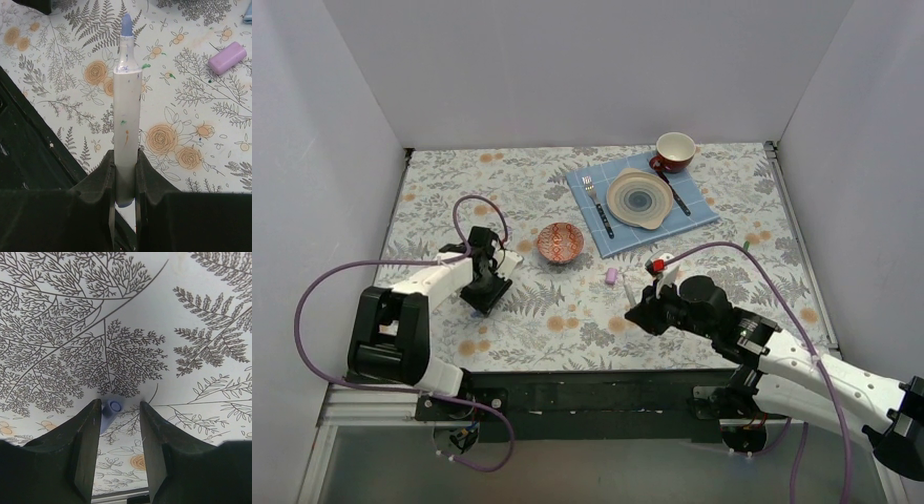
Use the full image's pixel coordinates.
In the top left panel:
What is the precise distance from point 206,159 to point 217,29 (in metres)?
0.173

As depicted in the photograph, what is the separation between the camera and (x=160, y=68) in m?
0.288

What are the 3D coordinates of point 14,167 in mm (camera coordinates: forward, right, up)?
(339, -184, -68)

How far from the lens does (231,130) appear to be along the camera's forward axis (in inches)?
9.55

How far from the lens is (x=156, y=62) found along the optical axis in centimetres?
29.2

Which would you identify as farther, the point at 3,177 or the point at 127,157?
the point at 3,177

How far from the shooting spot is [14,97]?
14.68 inches

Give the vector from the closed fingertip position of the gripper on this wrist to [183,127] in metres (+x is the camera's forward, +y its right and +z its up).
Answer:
(0.112, 0.072, 0.018)

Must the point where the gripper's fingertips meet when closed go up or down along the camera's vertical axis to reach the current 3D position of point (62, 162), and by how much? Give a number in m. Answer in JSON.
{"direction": "down", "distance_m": 0.036}

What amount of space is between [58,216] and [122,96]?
0.069 m

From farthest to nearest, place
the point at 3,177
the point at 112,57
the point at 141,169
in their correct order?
the point at 3,177 → the point at 112,57 → the point at 141,169

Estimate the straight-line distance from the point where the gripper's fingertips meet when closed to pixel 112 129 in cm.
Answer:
14.7

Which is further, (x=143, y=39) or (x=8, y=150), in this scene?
(x=8, y=150)

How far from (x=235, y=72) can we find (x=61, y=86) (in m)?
0.255

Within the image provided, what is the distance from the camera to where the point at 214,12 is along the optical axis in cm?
27.8

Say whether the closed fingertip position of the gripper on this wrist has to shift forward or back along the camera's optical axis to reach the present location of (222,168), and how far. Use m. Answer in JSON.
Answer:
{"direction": "forward", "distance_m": 0.089}

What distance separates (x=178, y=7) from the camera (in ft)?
0.975

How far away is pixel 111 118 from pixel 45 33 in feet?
0.705

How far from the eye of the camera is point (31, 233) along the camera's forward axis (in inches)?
1.20

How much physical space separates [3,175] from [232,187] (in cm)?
34.4

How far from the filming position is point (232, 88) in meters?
0.252

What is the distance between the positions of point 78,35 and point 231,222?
37.2 centimetres

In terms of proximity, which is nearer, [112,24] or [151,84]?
[151,84]

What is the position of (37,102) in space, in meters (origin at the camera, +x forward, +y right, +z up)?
(0.349, -0.150, 0.039)

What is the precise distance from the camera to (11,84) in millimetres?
380

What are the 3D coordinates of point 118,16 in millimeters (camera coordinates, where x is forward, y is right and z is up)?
(329, -11, 174)

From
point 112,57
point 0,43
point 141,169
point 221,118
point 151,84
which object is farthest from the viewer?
point 0,43
